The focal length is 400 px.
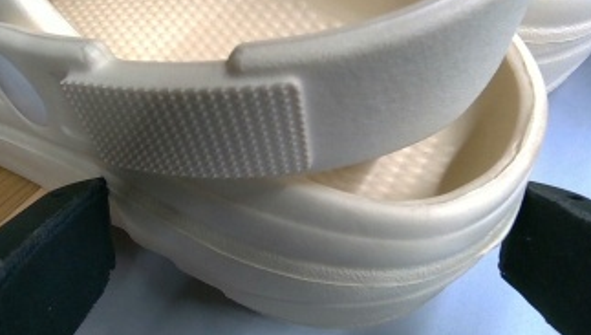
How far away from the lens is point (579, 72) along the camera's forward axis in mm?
182

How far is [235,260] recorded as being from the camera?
2.93 inches

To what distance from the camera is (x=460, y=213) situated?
67mm

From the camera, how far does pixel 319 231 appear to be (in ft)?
0.21

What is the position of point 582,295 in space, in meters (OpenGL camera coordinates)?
(0.050, -0.022, -0.072)

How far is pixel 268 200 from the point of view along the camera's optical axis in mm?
65

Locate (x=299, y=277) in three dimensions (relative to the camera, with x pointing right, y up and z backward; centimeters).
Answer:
(0.1, -2.0, -7.1)

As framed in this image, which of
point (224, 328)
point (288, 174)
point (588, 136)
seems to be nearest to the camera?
point (288, 174)

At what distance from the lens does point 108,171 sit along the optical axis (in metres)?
0.08

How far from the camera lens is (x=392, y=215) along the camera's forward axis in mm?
62

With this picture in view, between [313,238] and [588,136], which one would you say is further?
[588,136]

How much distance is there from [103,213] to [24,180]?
0.07 metres

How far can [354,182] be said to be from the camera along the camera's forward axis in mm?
104

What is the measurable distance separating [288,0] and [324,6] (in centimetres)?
1.5

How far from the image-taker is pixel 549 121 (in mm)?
167

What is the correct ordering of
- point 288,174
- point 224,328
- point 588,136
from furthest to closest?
point 588,136 > point 224,328 > point 288,174

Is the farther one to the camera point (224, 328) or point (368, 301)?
point (224, 328)

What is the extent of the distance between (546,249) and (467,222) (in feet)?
0.07

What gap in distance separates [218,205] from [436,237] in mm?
37

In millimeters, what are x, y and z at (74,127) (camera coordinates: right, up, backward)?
(-42, 8, -73)

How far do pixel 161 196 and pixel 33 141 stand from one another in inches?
1.52

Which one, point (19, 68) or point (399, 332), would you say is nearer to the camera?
point (19, 68)

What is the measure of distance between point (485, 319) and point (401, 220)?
0.09 meters
